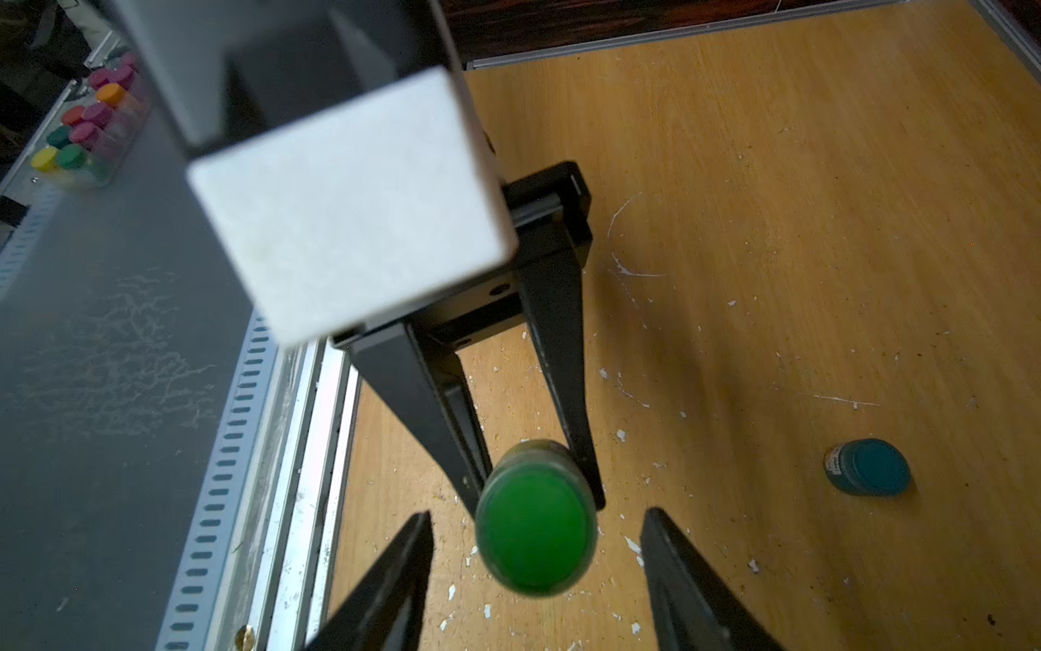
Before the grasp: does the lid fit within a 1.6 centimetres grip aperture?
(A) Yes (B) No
B
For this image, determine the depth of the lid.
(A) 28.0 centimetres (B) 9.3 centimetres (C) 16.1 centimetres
B
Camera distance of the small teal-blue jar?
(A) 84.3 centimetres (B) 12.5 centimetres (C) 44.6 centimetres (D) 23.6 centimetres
D
